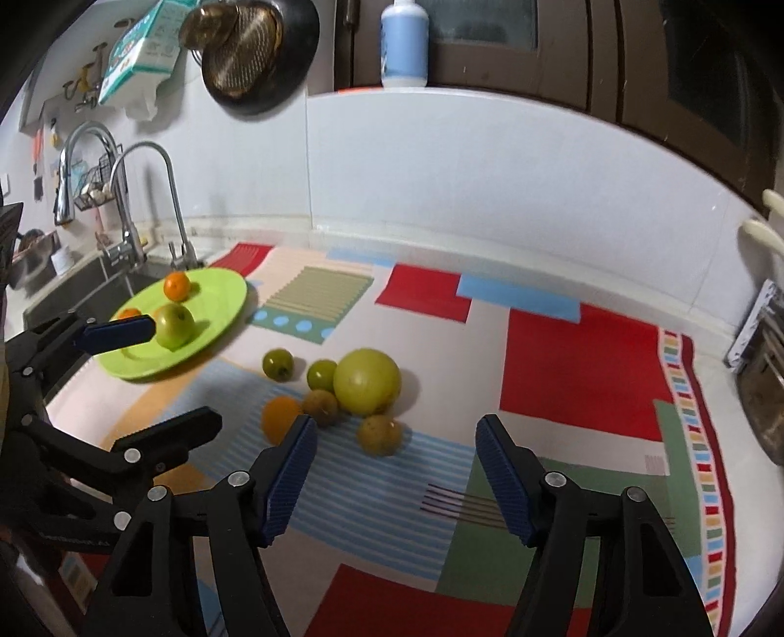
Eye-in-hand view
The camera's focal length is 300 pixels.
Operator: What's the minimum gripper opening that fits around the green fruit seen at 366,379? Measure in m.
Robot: approx. 0.047 m
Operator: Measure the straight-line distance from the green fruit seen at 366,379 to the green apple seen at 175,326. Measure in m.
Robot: approx. 0.208 m
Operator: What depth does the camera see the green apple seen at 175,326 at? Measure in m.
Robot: approx. 0.243 m
